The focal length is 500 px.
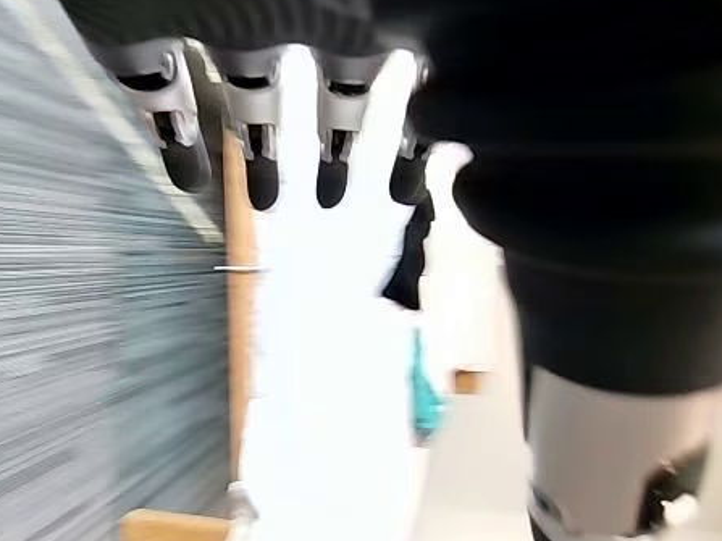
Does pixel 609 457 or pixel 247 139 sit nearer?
pixel 609 457

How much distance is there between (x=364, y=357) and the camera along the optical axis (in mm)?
832

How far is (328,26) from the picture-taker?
0.256 feet

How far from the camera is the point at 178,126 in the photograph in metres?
0.134

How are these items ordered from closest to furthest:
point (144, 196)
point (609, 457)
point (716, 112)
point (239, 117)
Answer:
point (716, 112), point (609, 457), point (239, 117), point (144, 196)

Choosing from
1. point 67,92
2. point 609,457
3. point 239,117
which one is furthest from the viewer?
point 67,92

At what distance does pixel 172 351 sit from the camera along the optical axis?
108.7 centimetres

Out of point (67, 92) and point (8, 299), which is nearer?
point (8, 299)

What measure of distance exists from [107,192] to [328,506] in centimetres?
66.5

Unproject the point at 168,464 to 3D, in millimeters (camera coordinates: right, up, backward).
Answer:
(-426, -430, -1079)

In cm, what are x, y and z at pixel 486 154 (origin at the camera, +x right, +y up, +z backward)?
(1.9, 1.7, -7.7)

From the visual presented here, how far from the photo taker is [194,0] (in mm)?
75

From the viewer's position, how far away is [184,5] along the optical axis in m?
0.077

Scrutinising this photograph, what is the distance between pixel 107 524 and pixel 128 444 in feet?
0.465

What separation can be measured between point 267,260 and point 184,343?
42.2cm

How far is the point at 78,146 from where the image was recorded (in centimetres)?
82.5

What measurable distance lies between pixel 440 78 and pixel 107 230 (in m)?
0.941

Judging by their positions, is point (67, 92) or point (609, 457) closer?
point (609, 457)

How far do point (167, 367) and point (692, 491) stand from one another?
3.605 ft

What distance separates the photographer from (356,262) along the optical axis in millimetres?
832

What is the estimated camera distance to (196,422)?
46.85 inches

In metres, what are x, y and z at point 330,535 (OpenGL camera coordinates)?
(-0.051, -0.436, -0.806)

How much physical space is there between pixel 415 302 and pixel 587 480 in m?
0.784
